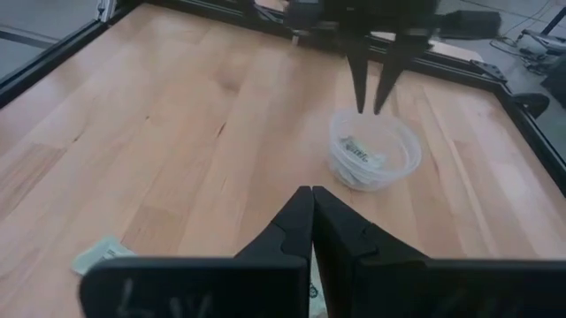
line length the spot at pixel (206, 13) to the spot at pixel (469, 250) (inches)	22.0
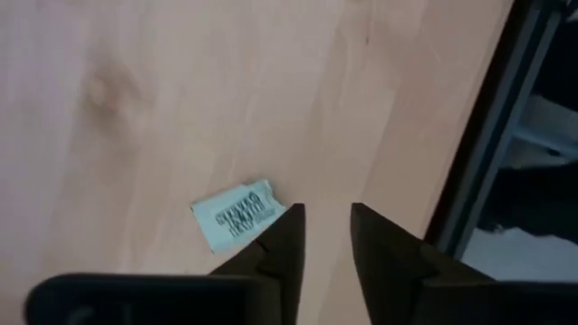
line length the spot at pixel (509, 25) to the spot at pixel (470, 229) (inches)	5.1
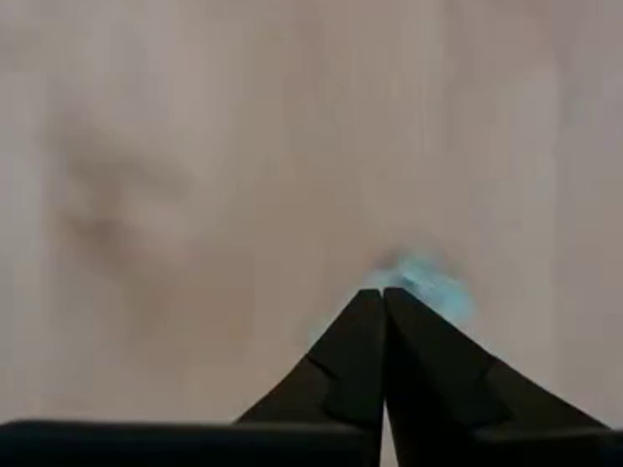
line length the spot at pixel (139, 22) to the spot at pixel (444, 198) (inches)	5.0
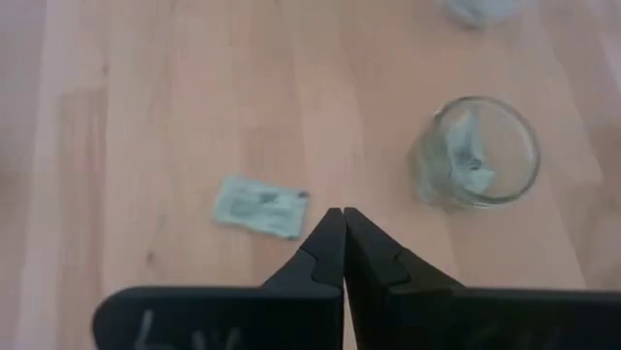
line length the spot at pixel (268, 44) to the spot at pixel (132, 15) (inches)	4.6
